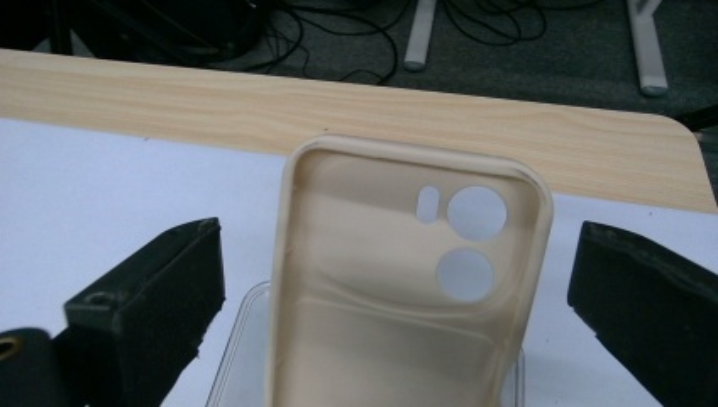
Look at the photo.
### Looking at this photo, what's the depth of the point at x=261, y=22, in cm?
130.7

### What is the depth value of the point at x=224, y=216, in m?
0.235

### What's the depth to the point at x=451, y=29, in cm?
128.4

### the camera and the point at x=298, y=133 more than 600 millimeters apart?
nope

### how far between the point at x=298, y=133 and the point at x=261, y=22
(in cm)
123.1

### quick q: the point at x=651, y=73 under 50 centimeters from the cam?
nope

